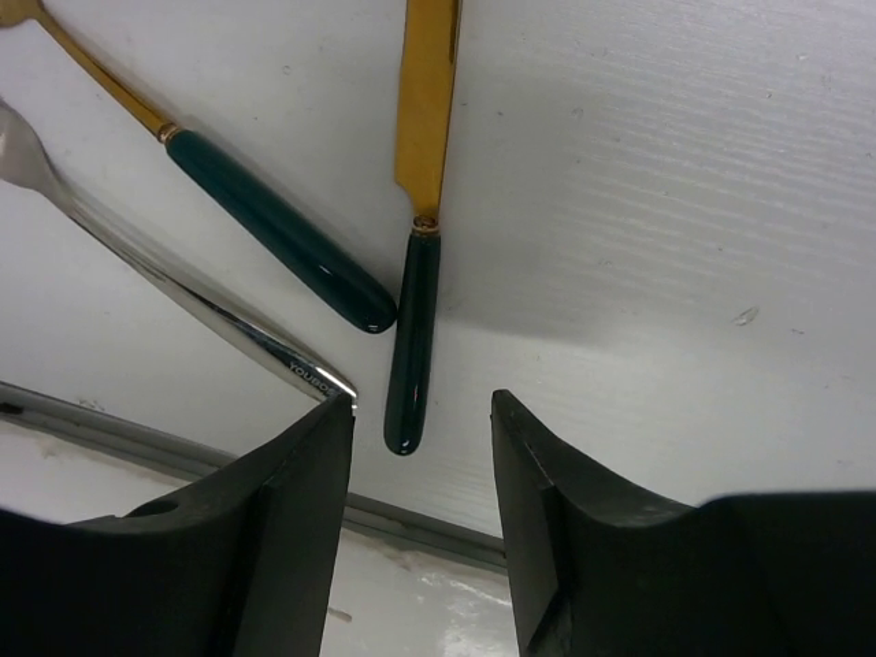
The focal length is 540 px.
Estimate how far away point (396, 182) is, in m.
0.156
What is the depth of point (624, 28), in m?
0.128
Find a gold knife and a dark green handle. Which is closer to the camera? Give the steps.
Gold knife: pixel (433, 19), depth ≈ 13.5 cm
Dark green handle: pixel (318, 260), depth ≈ 16.6 cm
Depths: 13.5 < 16.6
Closer: gold knife
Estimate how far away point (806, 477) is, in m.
0.173
